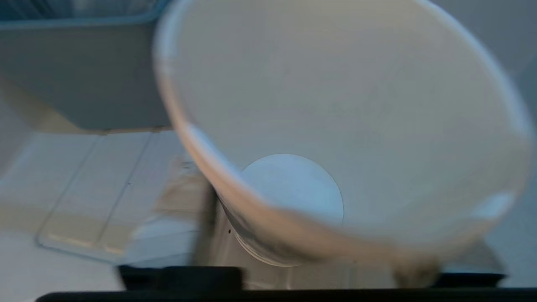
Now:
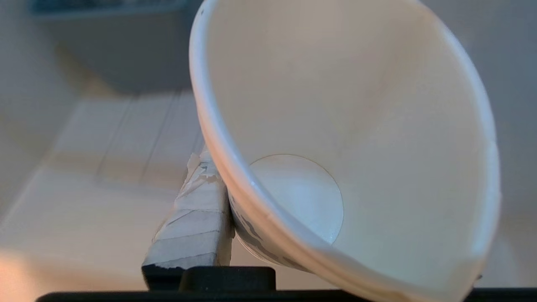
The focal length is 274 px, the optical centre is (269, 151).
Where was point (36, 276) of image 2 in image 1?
out of view
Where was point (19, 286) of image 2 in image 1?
out of view
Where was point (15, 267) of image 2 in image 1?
out of view
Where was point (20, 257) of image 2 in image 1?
out of view
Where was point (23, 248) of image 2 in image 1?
out of view
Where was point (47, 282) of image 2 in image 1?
out of view
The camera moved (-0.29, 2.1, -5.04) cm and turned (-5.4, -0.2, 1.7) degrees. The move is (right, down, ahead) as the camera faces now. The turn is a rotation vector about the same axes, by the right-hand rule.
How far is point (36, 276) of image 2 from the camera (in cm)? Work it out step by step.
Match in image 1: out of view, so can't triangulate
Depth by eye: about 21.6 cm
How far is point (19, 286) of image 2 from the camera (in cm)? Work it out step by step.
Match in image 1: out of view, so can't triangulate
Depth by eye: about 21.4 cm
